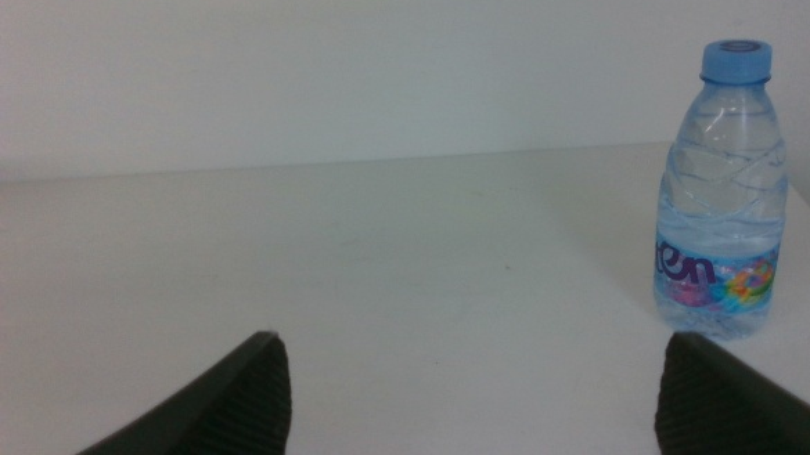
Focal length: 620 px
Along the tool axis, the bottle at pixel [720, 194] sits beyond the tool tip by 20.2 cm.
The lateral move that lines the hand up with the bottle at pixel [720, 194] is 13.3 cm to the right.
